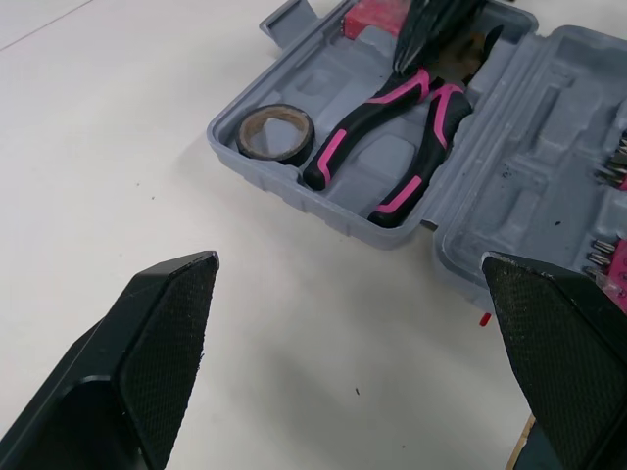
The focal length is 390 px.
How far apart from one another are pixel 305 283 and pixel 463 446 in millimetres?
91

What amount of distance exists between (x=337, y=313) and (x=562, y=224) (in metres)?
0.121

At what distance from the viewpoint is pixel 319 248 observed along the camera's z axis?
7.40 inches

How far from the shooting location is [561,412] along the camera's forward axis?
67 millimetres

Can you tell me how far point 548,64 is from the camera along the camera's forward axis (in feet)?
0.755

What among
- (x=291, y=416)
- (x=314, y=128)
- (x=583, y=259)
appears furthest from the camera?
(x=314, y=128)

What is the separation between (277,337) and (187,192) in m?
0.093

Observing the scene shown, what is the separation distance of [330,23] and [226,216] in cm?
15.5

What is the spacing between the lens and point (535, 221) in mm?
188

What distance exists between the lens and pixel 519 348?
8.2 cm

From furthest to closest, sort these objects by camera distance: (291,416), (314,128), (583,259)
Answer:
(314,128) → (583,259) → (291,416)

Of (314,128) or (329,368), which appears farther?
(314,128)

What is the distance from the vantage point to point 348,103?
227 mm

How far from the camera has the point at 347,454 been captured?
0.473 ft

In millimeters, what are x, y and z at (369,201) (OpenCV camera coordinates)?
(28, -16, 198)

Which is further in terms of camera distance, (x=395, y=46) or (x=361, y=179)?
(x=395, y=46)

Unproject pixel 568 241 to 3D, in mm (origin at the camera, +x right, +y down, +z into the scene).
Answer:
(123, 4, 184)

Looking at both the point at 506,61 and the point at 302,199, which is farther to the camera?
the point at 506,61

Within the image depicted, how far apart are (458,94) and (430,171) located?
5.8 cm

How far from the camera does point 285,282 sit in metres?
0.179

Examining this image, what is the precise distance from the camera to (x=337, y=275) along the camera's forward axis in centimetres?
18.1

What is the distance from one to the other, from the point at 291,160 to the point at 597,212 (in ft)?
0.510

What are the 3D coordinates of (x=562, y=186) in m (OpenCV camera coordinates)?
(0.130, -0.024, 0.199)
